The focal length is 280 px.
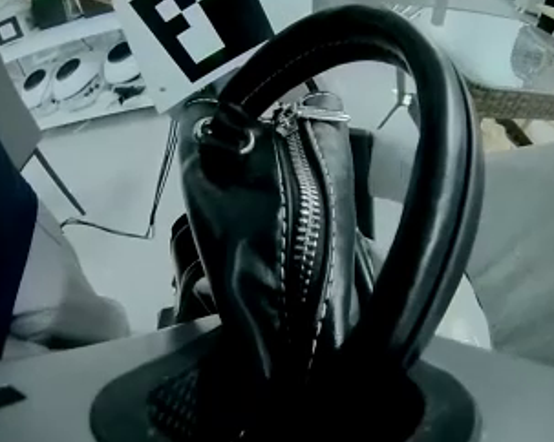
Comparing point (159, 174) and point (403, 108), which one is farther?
point (159, 174)

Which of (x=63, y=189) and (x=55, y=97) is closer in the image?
(x=63, y=189)

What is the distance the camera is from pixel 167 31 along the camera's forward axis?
0.343 ft

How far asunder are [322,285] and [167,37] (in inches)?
4.89

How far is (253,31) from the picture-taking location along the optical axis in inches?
4.30

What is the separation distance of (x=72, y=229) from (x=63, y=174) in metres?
0.392

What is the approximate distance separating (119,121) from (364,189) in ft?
5.087

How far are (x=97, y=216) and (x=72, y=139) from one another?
0.673 m

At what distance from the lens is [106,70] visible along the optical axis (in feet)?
4.061

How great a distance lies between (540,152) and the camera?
0.211 m

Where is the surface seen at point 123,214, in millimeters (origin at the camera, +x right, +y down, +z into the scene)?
(-658, -14, 1112)

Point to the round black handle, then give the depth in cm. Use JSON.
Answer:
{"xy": [441, 187], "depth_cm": 5.5}

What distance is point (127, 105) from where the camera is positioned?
1.326 meters

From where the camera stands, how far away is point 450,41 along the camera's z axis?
1.628 ft

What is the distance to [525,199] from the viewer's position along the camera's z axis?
0.755 ft

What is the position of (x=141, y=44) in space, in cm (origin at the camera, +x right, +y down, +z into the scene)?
(-6.5, -8.1, 10.7)

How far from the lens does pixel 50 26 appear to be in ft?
3.634

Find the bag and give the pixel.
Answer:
(267, 242)

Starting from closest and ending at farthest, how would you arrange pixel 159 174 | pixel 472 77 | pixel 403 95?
pixel 472 77 < pixel 403 95 < pixel 159 174
